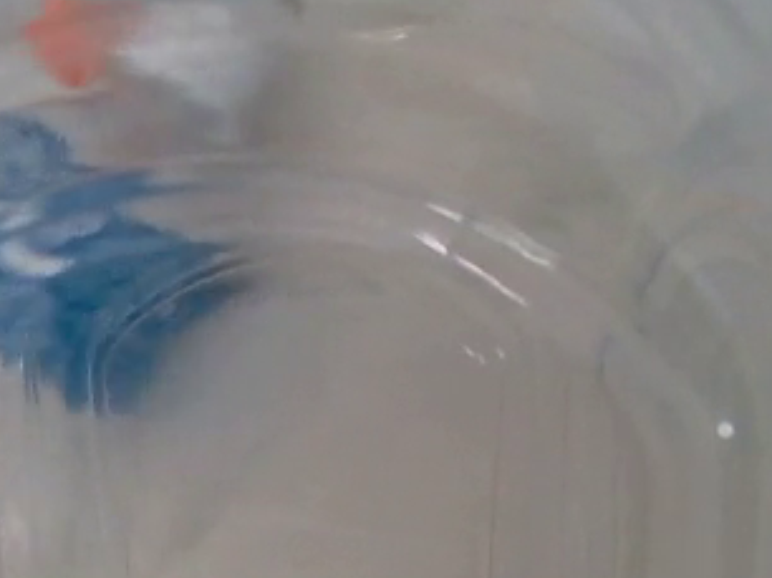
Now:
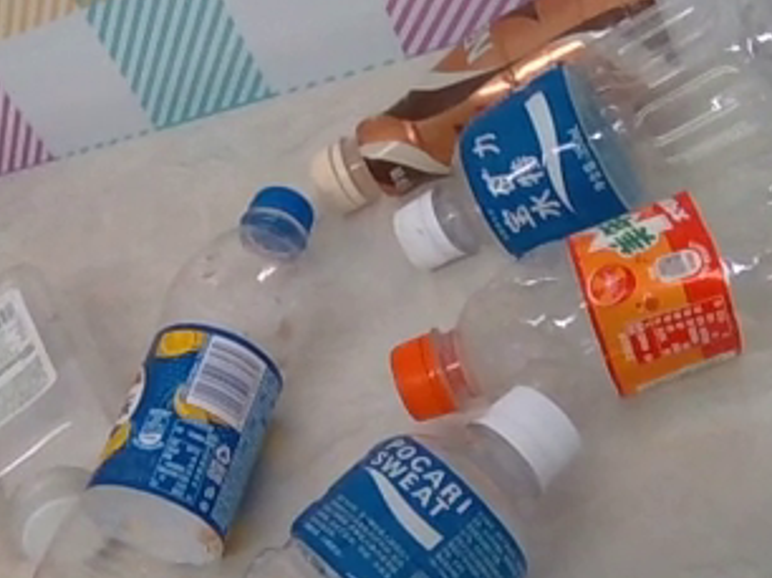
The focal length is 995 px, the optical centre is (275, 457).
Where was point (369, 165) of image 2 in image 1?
out of view
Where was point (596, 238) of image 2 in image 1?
out of view
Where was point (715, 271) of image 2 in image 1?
out of view
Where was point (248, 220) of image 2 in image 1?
out of view
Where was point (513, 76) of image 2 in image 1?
out of view
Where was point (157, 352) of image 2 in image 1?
out of view
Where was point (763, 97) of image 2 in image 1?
out of view
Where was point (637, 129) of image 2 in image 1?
out of view
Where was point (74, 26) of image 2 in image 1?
out of view
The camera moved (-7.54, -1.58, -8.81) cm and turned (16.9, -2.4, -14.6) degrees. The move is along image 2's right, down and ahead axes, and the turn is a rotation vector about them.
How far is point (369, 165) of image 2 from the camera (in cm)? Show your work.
In image 1: out of view, so can't triangulate
Estimated depth ≈ 45.5 cm
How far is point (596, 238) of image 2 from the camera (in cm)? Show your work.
In image 1: out of view, so can't triangulate
Estimated depth ≈ 32.2 cm
